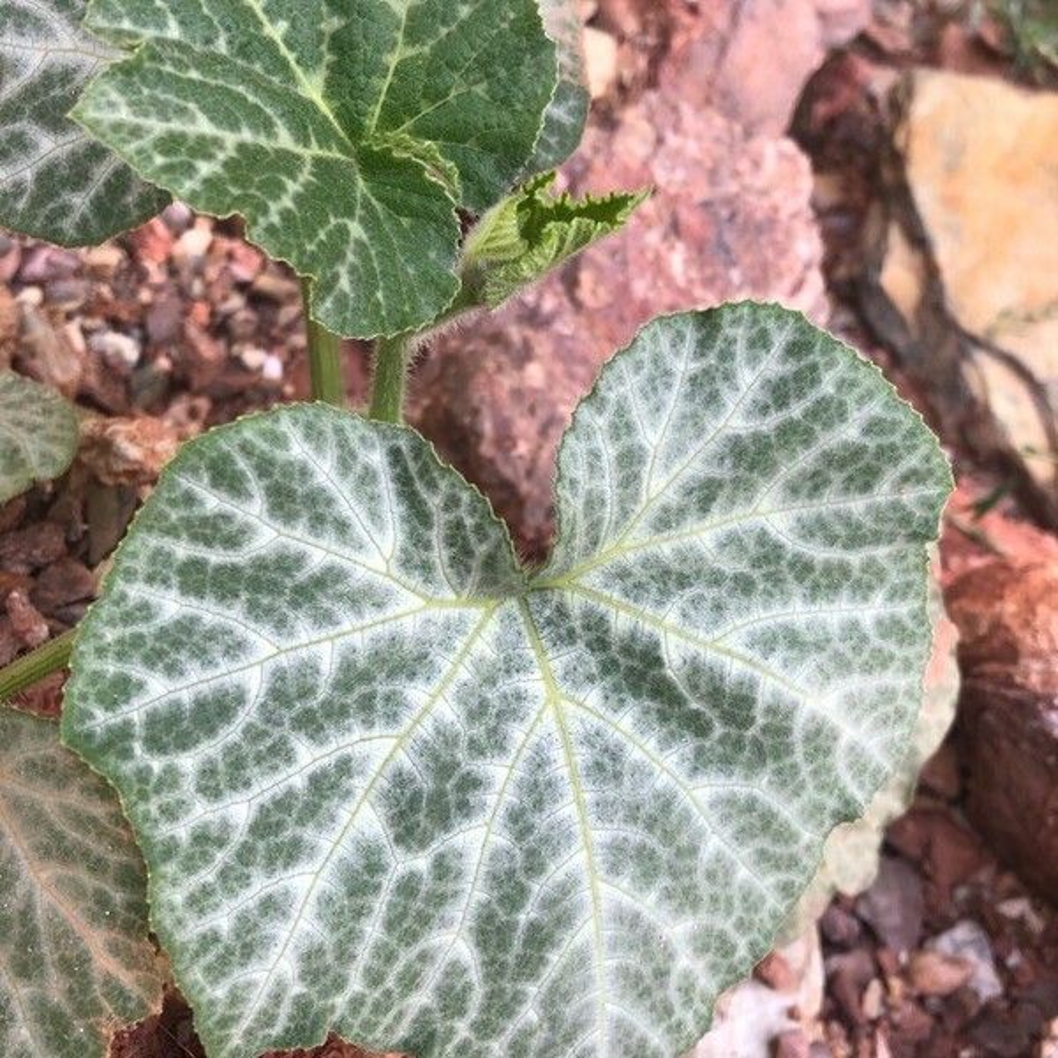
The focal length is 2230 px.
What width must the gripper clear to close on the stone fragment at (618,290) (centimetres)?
7.8 centimetres
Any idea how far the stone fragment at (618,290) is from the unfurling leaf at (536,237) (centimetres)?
15.2 centimetres
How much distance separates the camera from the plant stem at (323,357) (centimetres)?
52.0 centimetres
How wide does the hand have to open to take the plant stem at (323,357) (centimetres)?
0.8 centimetres
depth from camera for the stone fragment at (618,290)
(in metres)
0.603 metres
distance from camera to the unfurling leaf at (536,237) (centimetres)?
45.3 centimetres
